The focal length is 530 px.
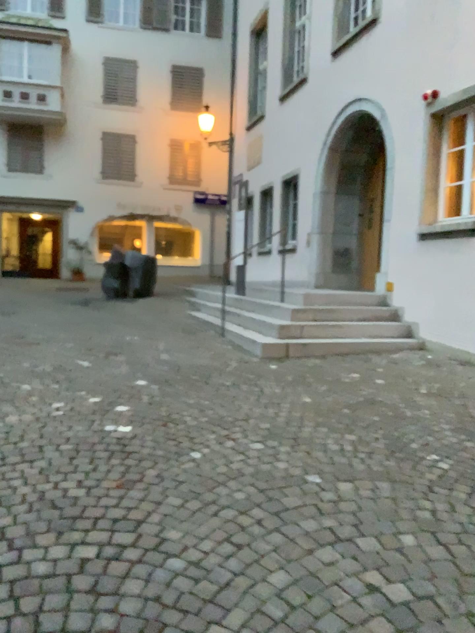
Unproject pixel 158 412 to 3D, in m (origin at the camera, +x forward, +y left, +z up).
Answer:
(3.94, 0.58, -0.77)

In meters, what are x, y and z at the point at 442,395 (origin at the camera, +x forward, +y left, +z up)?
(4.47, -1.73, -0.72)

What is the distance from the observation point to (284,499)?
2.71m

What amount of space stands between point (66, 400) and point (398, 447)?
2480mm

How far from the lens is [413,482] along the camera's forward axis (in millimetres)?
2934

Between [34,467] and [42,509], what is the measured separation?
49 centimetres

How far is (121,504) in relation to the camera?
8.60 ft

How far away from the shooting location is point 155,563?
2.18 meters

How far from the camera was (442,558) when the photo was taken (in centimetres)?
225

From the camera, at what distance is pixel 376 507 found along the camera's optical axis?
2652 mm

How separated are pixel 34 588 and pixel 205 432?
1.70 meters

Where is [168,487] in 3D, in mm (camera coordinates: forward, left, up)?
(2814, 361, -939)

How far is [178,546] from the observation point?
2.30 metres

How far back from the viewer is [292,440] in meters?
3.49

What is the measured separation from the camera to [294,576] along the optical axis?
2121 mm

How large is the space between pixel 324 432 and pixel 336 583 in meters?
1.58
